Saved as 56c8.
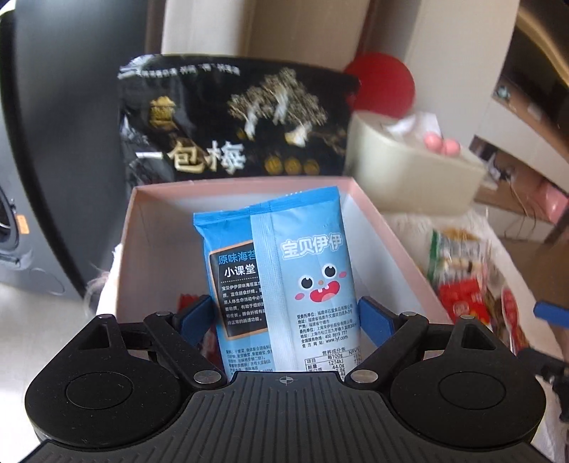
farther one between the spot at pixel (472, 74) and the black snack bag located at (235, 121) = spot at pixel (472, 74)
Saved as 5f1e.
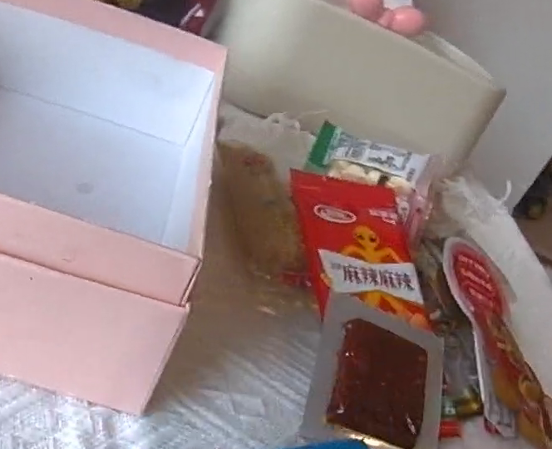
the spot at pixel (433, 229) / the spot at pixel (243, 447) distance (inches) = 8
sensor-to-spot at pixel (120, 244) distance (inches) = 6
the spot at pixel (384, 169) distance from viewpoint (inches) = 14
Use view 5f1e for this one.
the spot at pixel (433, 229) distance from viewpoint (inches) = 15
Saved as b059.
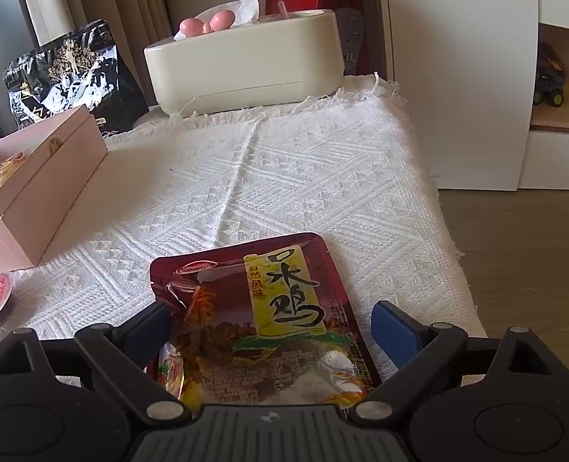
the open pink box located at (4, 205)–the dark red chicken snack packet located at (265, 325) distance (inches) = 9
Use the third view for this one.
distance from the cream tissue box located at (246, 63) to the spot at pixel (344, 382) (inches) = 14
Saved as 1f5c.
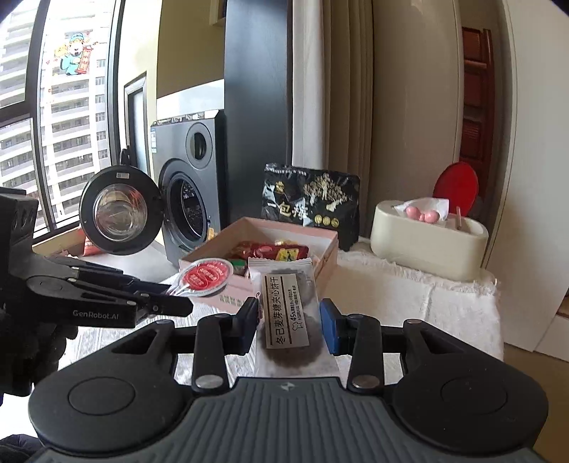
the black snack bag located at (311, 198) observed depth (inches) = 23
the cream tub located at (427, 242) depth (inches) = 18
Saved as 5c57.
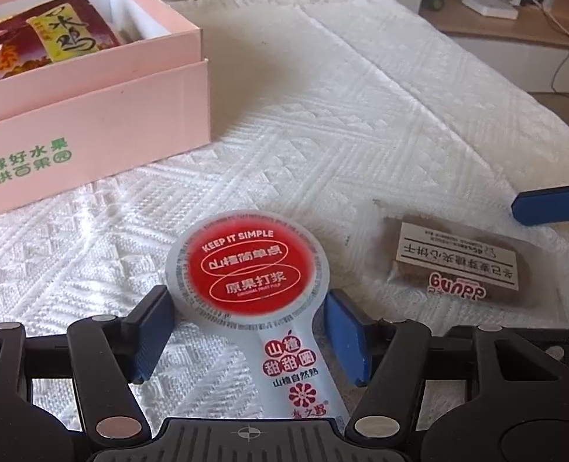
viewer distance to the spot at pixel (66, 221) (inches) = 7
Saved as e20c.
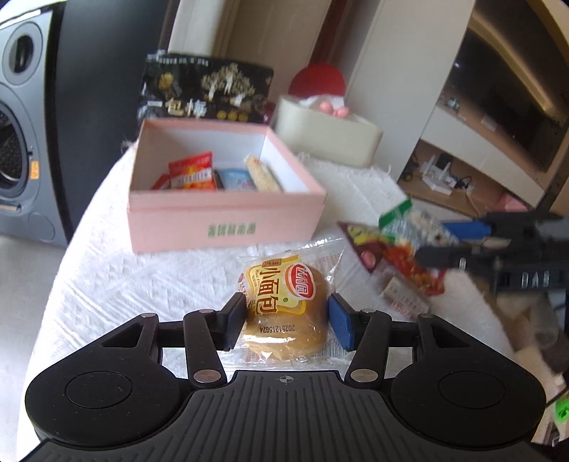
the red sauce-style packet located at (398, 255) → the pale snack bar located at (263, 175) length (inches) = 8
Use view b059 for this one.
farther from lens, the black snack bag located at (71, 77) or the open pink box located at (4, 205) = black snack bag
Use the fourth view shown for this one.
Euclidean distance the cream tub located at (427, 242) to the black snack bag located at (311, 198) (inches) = 10
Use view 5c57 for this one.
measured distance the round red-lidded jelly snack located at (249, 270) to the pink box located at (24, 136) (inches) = 5
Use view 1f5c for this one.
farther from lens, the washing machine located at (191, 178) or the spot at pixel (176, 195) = spot at pixel (176, 195)
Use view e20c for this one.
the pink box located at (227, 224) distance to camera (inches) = 10
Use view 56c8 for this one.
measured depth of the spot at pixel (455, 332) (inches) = 3
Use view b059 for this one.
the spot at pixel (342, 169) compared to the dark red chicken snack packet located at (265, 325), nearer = dark red chicken snack packet located at (265, 325)
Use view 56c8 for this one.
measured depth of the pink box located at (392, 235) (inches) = 8
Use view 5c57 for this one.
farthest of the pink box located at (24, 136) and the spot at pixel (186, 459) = pink box located at (24, 136)
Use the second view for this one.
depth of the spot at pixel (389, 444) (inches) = 9
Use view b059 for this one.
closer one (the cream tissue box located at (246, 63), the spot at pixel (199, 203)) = spot at pixel (199, 203)
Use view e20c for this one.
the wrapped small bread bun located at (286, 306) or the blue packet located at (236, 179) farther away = blue packet
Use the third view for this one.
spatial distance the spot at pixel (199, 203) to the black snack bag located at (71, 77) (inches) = 13
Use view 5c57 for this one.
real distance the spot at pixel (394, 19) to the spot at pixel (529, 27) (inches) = 57
